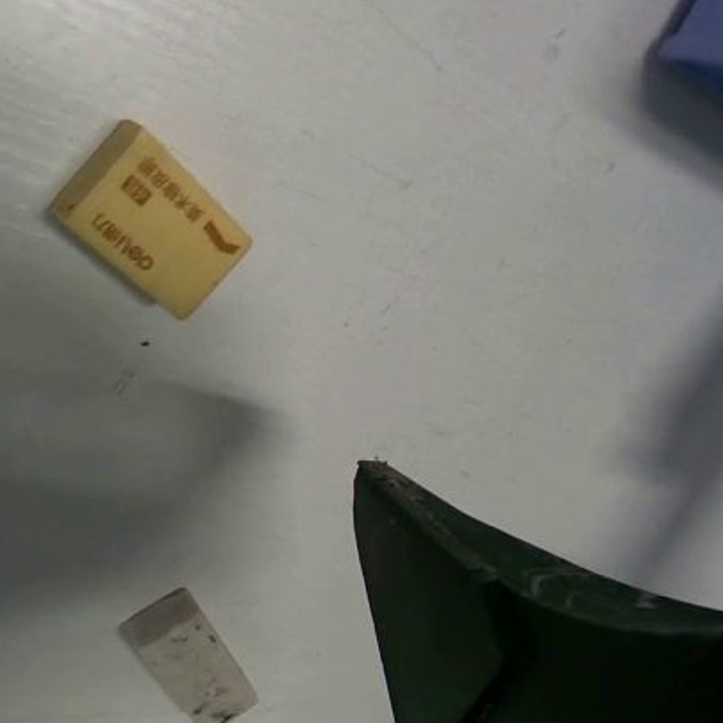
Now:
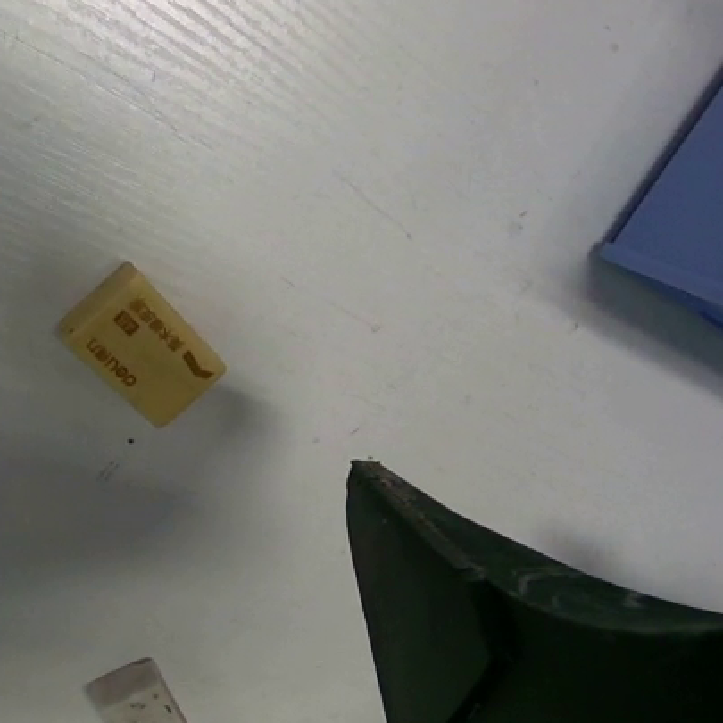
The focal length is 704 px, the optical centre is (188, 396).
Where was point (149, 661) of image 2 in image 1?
[183, 591]
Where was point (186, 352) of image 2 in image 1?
[207, 223]
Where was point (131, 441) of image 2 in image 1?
[146, 344]
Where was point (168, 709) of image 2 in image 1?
[212, 639]
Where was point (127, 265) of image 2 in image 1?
[127, 122]
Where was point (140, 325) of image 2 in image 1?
[152, 192]
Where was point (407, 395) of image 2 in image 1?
[441, 261]
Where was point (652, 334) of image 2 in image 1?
[688, 171]
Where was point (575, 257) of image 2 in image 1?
[613, 85]
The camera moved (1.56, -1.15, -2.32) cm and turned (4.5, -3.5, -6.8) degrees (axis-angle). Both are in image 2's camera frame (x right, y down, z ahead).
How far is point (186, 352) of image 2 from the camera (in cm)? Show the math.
Same point in image 1: (207, 223)
Lens distortion: small
Corrected for the turn = (207, 223) rotated by (-4.5, 3.5, 6.8) degrees = (266, 286)
Shift in x = 266 - 186 = 80 px
Pixels from centre = 266 - 188 = 78 px
Depth = (focal length · move right - pixels from centre · move ahead) / shift = (704 · 1.56 - 78 · (-2.32)) / 80 = (1098.24 - (-180.96)) / 80 = 1279.2 / 80 = 16.0 cm
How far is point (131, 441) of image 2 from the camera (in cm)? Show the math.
Same point in image 1: (146, 344)
Lens distortion: small
Corrected for the turn = (146, 344) rotated by (-4.5, 3.5, 6.8) degrees = (192, 397)
Shift in x = 192 - 131 = 61 px
Pixels from centre = 192 - 188 = 4 px
Depth = (focal length · move right - pixels from centre · move ahead) / shift = (704 · 1.56 - 4 · (-2.32)) / 61 = (1098.24 - (-9.28)) / 61 = 1107.52 / 61 = 18.2 cm
